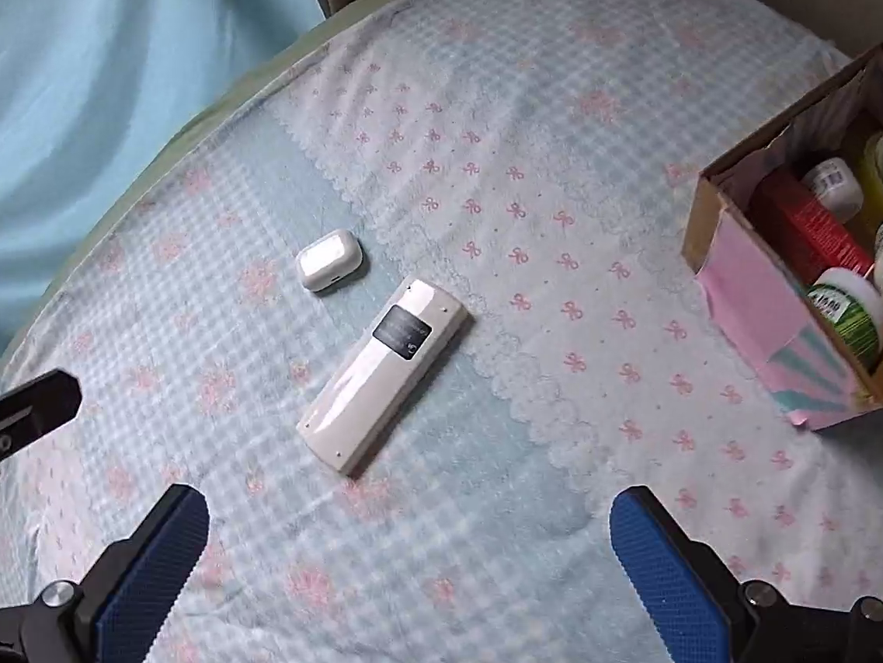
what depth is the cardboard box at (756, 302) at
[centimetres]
The camera is 23.1 centimetres from the cardboard box at (756, 302).
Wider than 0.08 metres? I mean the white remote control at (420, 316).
no
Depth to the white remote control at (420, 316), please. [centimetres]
That's 34.8 centimetres.
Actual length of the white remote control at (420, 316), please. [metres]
Roughly 0.154 metres.
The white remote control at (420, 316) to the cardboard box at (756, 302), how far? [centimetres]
Straight line: 23.4 centimetres.
